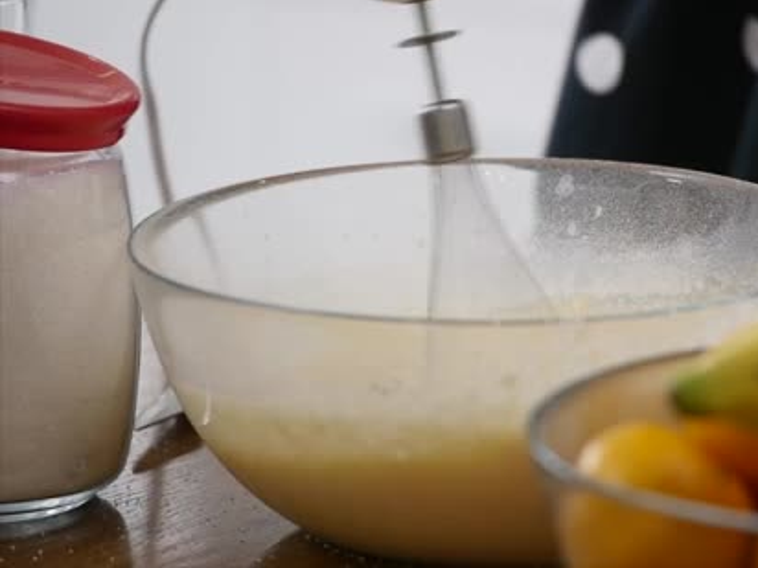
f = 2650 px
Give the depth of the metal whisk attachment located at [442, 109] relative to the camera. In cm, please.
Roughly 105.8 centimetres
